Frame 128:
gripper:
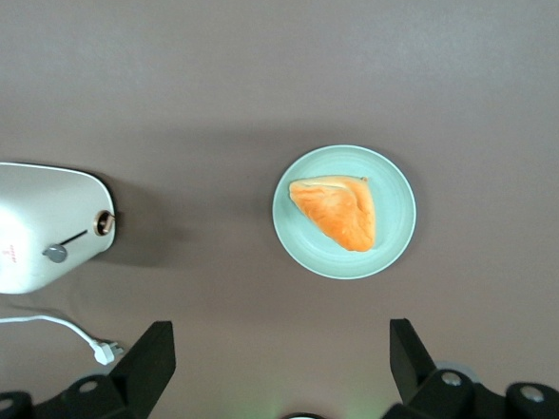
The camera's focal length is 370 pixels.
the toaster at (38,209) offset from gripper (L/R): Left by 0.328 metres
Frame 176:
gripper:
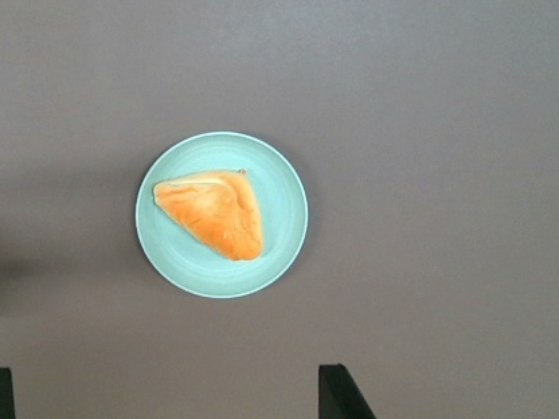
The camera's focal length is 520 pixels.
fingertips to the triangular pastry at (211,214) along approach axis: 0.426 metres
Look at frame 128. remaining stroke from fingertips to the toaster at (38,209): 0.296 metres
